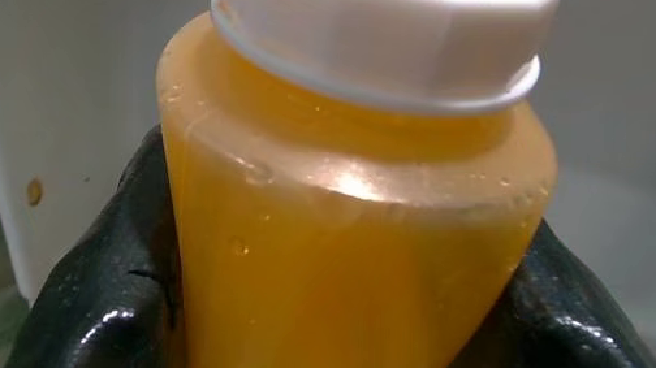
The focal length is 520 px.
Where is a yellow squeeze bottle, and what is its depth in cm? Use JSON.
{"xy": [361, 156], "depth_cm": 5.4}
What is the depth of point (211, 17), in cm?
6.1
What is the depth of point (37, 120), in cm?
21.7
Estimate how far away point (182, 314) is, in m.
0.065
